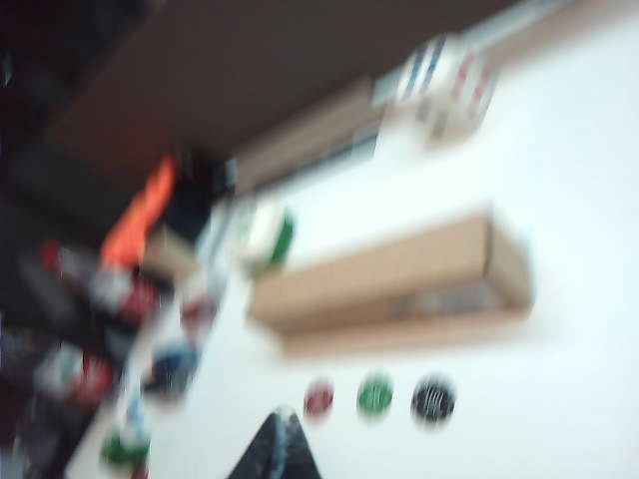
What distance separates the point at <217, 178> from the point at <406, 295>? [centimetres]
69.6
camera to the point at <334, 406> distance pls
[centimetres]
43.6
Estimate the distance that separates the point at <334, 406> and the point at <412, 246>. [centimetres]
17.3
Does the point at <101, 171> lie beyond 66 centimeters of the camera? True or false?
True.
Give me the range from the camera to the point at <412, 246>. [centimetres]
39.3
